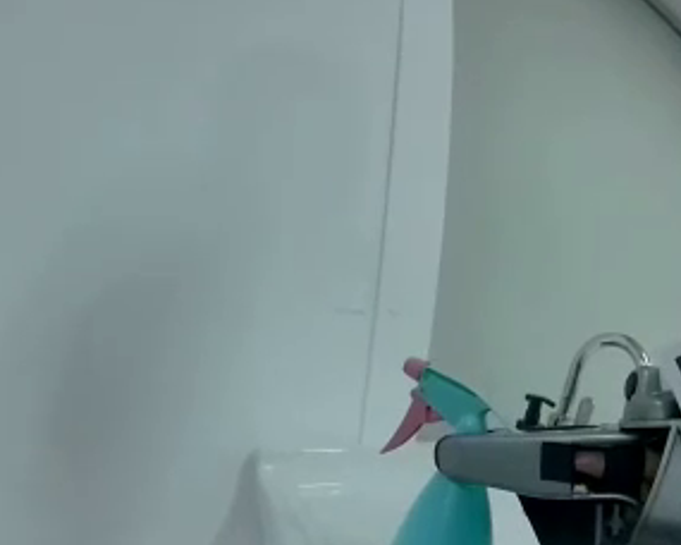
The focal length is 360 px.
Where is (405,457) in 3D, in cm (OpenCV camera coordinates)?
(9.8, 26.4, 47.2)

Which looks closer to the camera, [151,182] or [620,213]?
[151,182]

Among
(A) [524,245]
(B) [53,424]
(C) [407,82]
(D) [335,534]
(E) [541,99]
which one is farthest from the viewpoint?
(E) [541,99]

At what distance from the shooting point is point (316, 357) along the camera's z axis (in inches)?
19.02

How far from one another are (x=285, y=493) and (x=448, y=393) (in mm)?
280

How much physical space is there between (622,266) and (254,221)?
0.99 metres

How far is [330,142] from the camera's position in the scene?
0.53m

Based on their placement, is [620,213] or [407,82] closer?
[407,82]

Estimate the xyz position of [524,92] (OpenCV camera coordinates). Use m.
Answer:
(0.436, -0.466, 0.863)

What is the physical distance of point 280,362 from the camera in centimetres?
46.9

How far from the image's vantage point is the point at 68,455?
0.37m

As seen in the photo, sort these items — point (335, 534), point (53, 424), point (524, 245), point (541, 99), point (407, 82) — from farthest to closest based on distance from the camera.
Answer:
point (541, 99)
point (524, 245)
point (407, 82)
point (53, 424)
point (335, 534)

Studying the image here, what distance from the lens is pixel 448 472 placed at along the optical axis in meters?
0.18

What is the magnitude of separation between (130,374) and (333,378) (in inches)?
10.80

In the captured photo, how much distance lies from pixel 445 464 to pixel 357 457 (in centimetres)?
31.9

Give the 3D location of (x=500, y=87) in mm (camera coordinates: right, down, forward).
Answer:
(365, -455, 842)

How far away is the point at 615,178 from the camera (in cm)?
93.3

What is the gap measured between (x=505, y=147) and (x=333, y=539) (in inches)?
33.71

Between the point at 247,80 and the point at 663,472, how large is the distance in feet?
1.94

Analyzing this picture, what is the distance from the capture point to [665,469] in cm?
10.5

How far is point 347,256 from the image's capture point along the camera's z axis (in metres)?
0.51

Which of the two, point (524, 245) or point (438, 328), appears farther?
point (524, 245)

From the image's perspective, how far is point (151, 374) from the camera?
422mm
